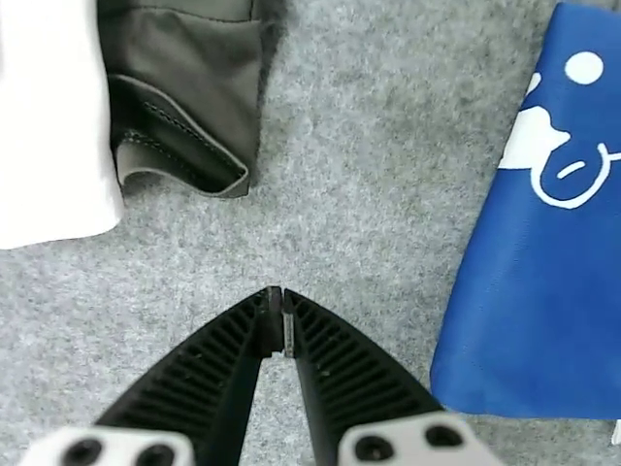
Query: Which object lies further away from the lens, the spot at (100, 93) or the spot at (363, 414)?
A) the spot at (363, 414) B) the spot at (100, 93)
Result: B
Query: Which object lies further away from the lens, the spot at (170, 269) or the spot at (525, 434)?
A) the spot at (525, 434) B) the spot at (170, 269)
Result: A
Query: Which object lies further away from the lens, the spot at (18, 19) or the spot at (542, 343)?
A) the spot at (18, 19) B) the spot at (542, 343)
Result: B
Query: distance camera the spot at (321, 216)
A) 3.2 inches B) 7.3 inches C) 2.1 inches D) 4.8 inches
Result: B
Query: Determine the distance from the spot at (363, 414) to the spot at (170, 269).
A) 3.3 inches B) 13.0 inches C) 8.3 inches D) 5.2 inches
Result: D
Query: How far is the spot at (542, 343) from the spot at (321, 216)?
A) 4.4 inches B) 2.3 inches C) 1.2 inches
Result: A
